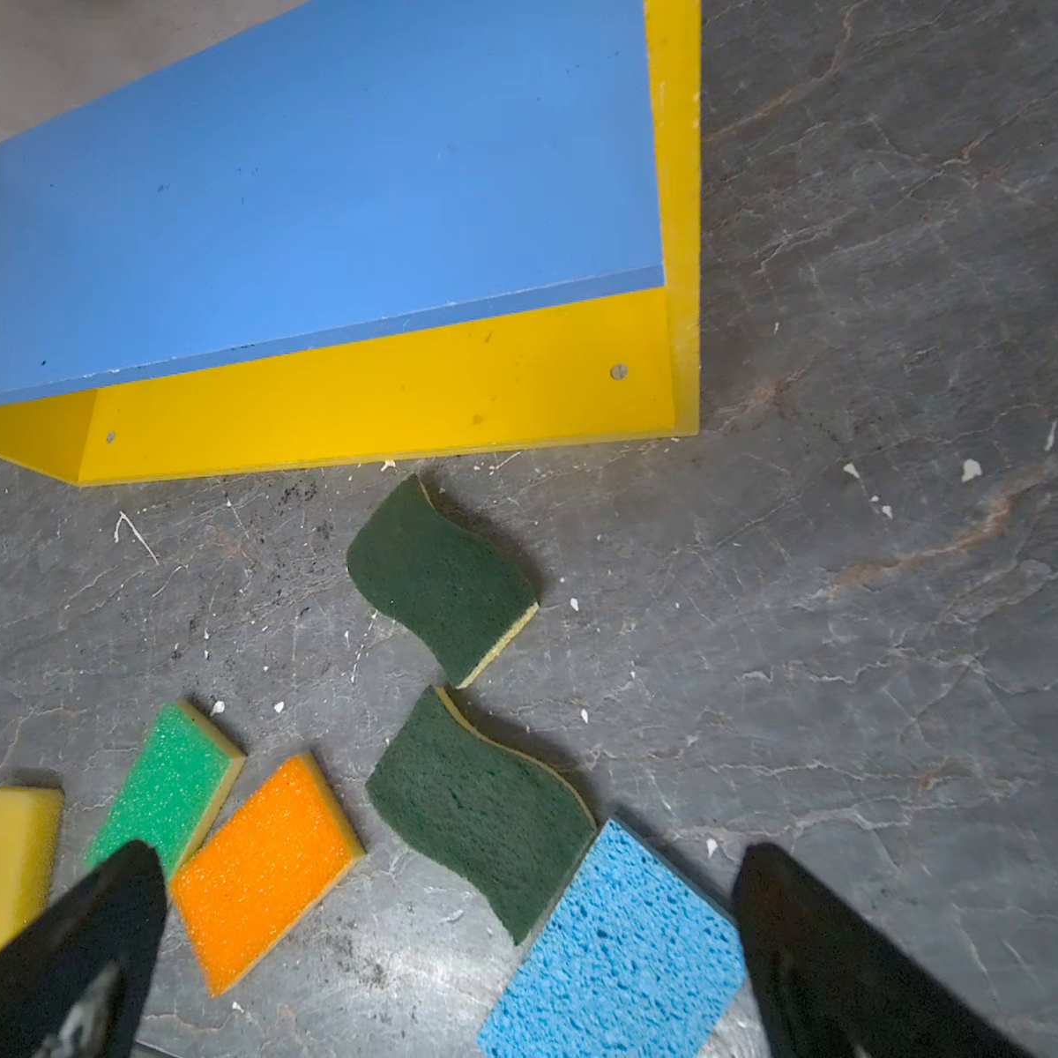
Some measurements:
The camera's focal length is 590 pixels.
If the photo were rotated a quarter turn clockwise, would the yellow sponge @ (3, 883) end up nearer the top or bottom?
Top
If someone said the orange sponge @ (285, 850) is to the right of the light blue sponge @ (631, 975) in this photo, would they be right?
No
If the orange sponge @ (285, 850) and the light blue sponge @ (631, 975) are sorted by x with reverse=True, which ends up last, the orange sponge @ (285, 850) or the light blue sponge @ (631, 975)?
The orange sponge
